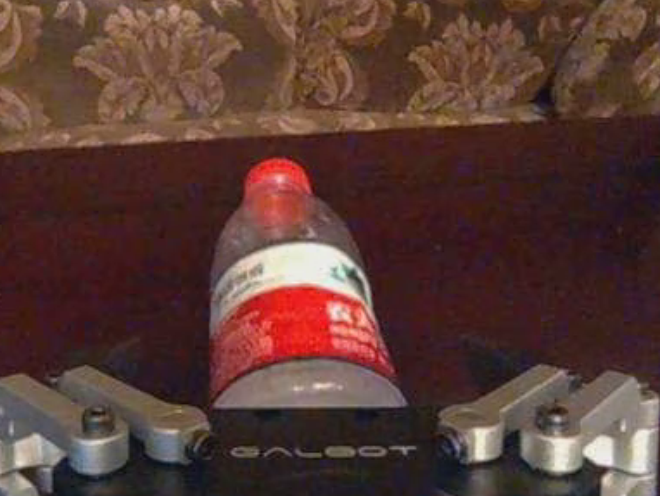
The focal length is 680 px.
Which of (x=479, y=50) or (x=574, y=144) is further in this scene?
(x=479, y=50)

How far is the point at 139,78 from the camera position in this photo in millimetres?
1254

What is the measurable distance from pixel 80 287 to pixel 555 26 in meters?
1.359

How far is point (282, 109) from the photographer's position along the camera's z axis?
1.384m

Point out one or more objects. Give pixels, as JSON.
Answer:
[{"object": "bottle", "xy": [289, 306]}]

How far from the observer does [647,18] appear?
4.118 feet

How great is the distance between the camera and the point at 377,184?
404 millimetres

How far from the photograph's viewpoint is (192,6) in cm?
128.5

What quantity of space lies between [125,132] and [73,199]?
944 mm

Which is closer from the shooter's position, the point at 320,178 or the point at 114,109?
the point at 320,178

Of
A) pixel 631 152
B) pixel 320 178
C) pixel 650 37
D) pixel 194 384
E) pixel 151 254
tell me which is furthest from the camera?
pixel 650 37

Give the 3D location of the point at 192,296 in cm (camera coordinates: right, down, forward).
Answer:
(-6.3, 2.2, 31.2)

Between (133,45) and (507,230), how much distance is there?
1.044 m

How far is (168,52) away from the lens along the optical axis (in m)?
1.263

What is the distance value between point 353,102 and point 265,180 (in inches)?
44.05

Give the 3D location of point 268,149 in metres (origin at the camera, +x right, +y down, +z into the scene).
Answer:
(-0.039, -0.062, 0.422)

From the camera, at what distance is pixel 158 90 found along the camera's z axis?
127.6cm

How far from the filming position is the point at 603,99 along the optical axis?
1.323 meters
